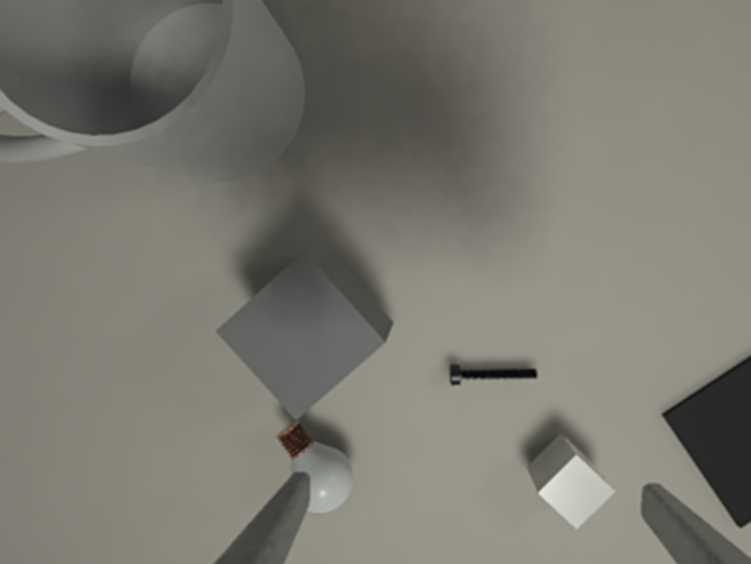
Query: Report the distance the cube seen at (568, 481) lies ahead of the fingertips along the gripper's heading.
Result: ~8.4 cm
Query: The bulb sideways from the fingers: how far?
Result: 5.6 cm left
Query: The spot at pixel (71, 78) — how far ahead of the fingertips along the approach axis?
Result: ~7.2 cm
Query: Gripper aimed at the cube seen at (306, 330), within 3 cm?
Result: no
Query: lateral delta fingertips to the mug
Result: 14.1 cm left
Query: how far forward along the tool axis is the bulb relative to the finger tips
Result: ~8.5 cm
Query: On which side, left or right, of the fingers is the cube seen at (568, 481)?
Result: right
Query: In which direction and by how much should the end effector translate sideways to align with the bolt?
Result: 1.7 cm right
